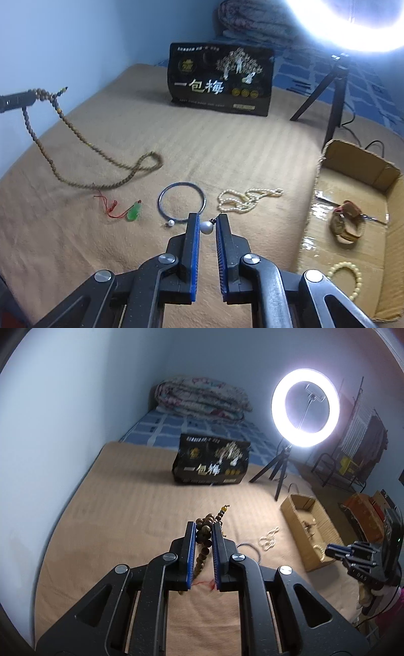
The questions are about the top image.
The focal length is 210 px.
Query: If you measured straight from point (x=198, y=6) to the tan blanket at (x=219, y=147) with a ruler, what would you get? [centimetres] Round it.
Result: 89 cm
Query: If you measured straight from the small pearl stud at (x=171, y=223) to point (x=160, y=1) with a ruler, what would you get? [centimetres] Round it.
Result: 82 cm
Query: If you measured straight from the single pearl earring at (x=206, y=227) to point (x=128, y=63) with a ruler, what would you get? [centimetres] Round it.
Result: 73 cm
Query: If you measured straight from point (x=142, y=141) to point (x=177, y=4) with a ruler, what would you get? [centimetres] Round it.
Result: 73 cm
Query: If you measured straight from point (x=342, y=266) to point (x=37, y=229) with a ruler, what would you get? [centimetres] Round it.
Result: 48 cm
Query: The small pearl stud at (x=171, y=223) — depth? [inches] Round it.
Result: 11 in
